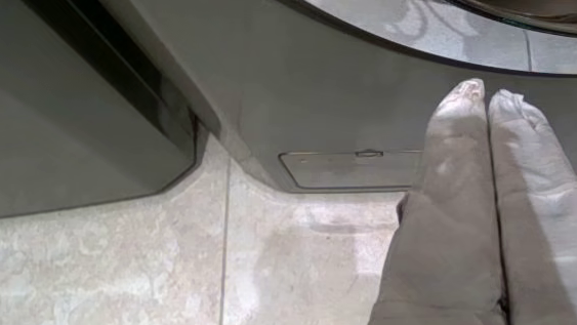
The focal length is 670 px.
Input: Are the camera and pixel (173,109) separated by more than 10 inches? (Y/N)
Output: Y.
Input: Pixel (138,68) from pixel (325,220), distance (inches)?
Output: ~9.9 inches.
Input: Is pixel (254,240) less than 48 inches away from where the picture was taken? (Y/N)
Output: Y.
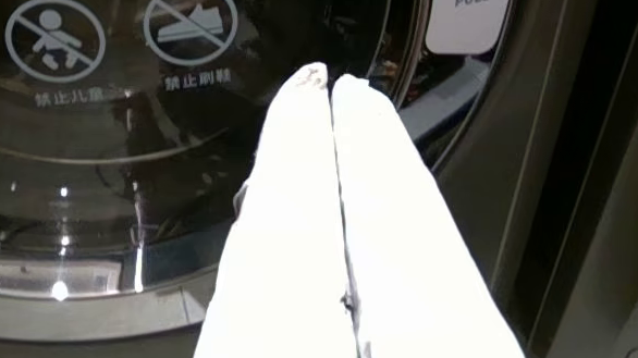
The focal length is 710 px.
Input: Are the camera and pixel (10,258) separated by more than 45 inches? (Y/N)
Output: N.
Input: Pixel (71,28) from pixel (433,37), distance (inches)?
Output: ~7.9 inches.
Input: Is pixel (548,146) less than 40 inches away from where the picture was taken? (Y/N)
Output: Y.
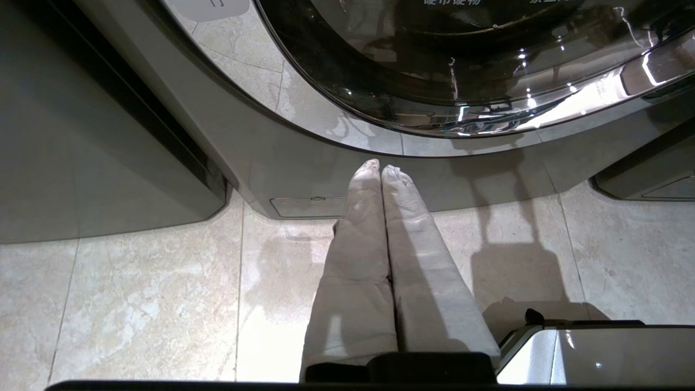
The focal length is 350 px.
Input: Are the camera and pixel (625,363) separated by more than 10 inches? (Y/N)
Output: Y.
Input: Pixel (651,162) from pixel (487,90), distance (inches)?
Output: ~17.1 inches.
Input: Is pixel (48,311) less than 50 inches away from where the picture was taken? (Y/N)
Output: Y.
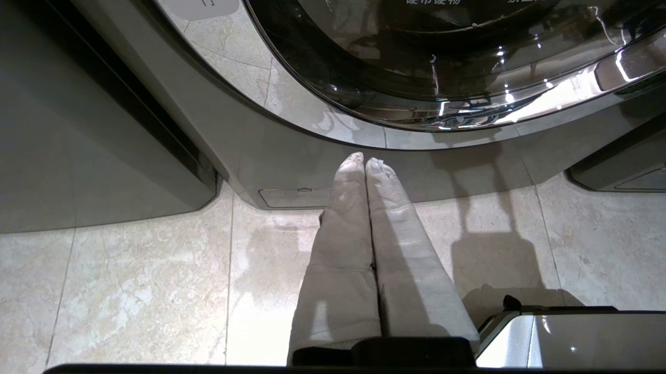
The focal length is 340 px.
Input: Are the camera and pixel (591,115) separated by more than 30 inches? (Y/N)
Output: N.
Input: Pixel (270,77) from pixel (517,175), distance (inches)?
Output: ~20.6 inches.
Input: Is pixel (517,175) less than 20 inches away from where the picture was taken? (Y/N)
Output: N.
